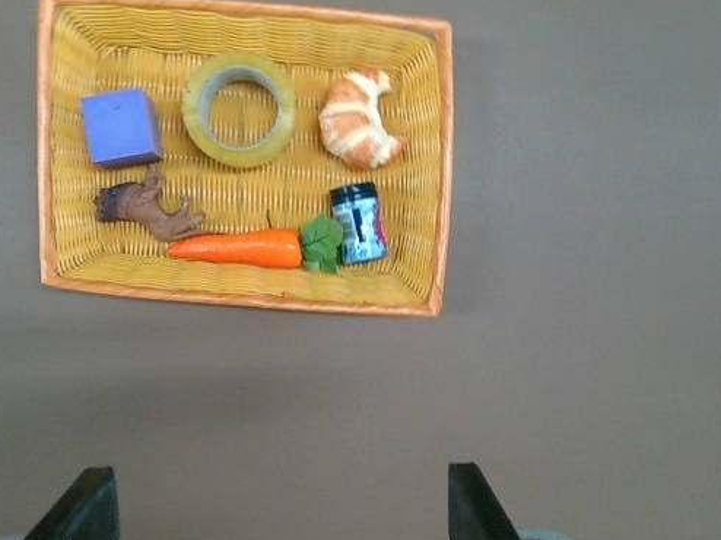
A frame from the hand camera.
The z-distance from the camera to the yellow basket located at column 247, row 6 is 522 mm.
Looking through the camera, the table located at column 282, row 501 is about 620 mm away.
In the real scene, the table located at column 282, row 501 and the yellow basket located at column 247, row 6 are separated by 514 mm, point to point.
